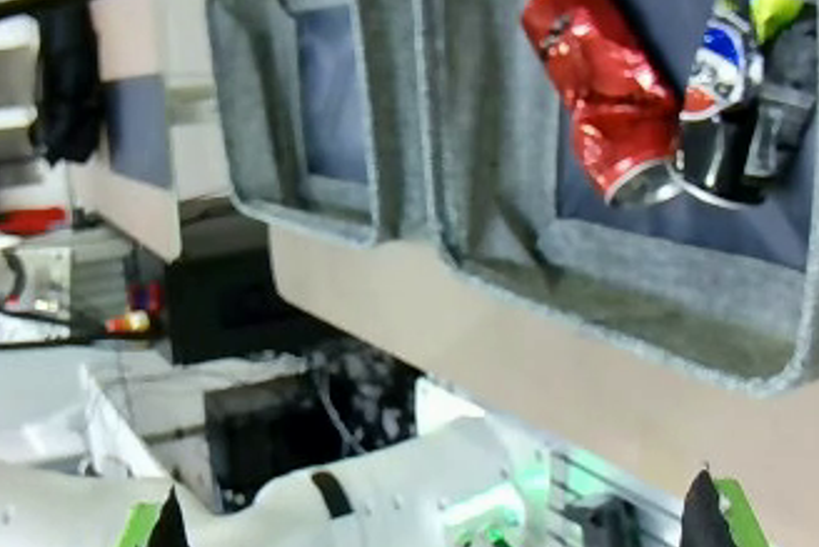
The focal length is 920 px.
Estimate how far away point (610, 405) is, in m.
0.552
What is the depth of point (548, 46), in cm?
48.3
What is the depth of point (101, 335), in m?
1.877
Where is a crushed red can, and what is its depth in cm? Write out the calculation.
Pixel: (600, 68)
Endpoints: (570, 109), (655, 66)
Span in the image = sqrt((655 - 570)^2 + (109 - 66)^2) = 95 px
Actual span ≈ 5.0 cm
Depth = focal length * actual span / span in the image = 920 * 5.0 / 95 = 48.4 cm
